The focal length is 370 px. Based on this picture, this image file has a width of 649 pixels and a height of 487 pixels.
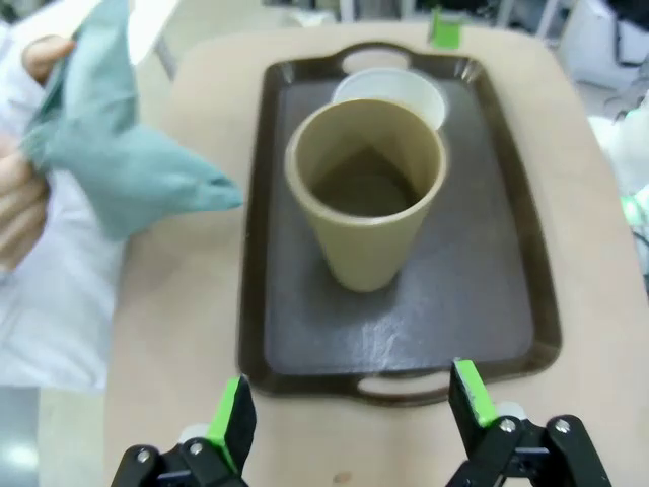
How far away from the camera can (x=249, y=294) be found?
0.32 metres

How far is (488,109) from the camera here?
39.3 cm

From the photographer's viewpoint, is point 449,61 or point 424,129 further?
point 449,61

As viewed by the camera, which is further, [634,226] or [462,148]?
[634,226]

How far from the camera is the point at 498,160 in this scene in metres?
0.37

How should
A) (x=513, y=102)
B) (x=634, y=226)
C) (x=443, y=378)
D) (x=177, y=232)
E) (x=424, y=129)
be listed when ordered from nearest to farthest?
1. (x=424, y=129)
2. (x=443, y=378)
3. (x=177, y=232)
4. (x=513, y=102)
5. (x=634, y=226)

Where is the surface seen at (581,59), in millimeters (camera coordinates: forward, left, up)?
(1509, -1443, 1068)

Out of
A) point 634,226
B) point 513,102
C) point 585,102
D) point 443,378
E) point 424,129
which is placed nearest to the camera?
point 424,129

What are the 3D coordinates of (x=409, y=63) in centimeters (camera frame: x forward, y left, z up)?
(42.8, -10.9, 24.1)

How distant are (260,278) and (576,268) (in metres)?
0.32

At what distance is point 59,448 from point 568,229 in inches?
69.72

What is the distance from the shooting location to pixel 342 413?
0.29 metres

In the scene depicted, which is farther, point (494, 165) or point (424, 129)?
point (494, 165)

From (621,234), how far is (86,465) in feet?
5.62

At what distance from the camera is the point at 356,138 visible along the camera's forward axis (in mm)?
237

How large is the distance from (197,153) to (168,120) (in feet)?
0.28

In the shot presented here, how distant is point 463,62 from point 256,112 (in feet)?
0.91

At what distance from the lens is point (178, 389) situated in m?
0.31

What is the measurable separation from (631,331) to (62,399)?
174.8 cm

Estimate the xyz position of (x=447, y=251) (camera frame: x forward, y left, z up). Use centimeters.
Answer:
(33.7, -11.6, -0.1)

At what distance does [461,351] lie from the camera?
29.9 cm

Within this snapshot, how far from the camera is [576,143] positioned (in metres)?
0.38

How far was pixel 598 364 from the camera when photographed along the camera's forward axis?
0.28m
